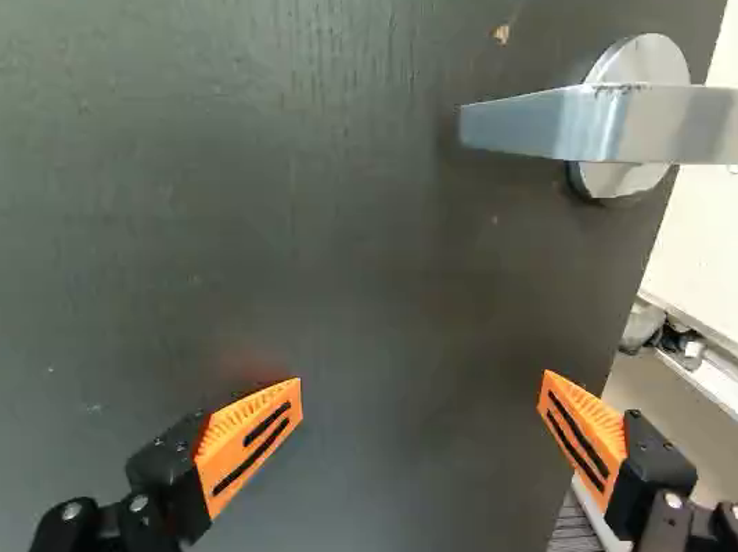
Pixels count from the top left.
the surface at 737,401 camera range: 40cm
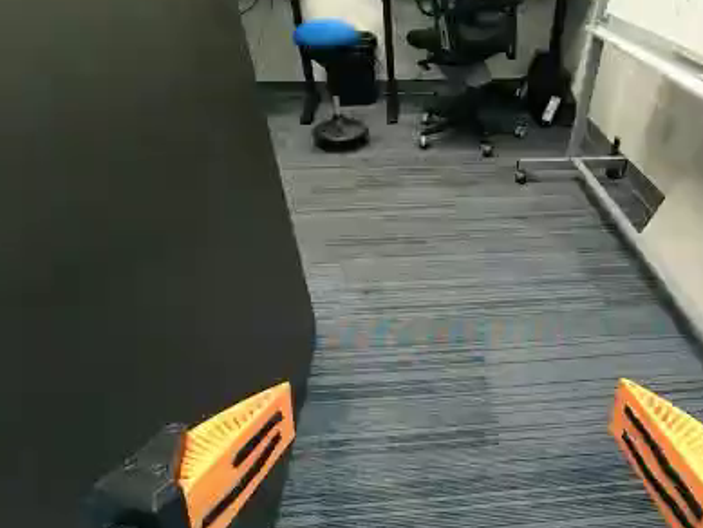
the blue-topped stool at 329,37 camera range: 223cm
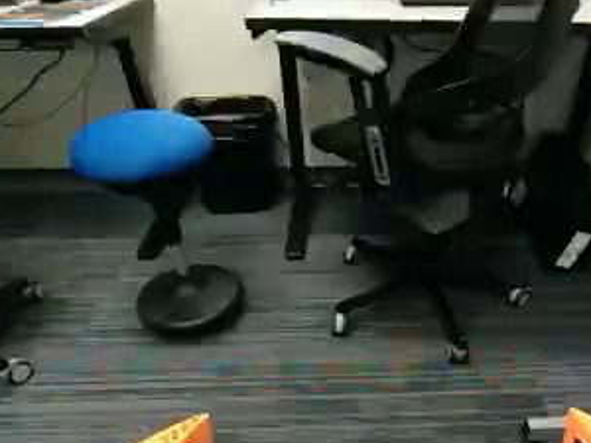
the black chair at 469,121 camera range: 112cm
